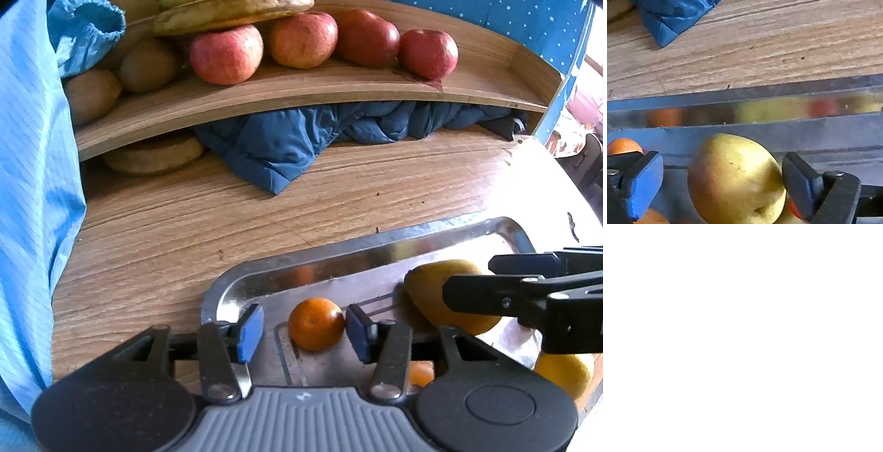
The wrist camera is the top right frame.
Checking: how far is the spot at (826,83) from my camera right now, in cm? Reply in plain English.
Relative to the camera, the spot at (826,83) sits at a depth of 19.6 cm.
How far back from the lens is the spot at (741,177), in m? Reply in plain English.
The z-distance from the camera to the spot at (741,177) is 0.131 m.
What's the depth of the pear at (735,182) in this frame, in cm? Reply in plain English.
From the viewpoint of this photo, the pear at (735,182) is 13.1 cm away.
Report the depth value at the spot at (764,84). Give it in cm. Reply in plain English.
The distance from the camera to the spot at (764,84) is 23.1 cm.
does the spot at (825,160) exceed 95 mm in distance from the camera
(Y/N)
Y
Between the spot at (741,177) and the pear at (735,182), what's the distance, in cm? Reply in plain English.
The spot at (741,177) and the pear at (735,182) are 0.3 cm apart.
